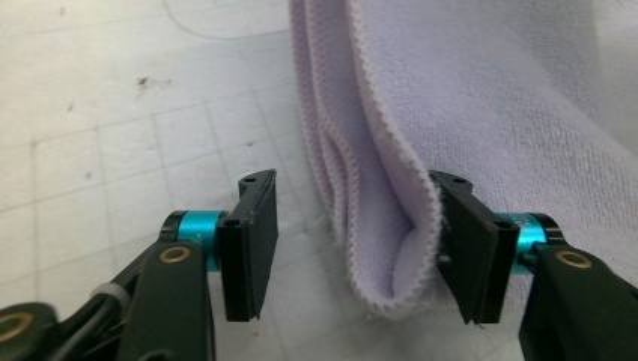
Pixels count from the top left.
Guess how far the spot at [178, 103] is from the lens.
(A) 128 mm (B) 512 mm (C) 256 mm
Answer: (A)
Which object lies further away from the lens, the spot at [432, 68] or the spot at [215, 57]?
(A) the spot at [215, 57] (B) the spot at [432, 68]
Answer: (A)
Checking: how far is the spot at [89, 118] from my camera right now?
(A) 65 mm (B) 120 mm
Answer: (B)
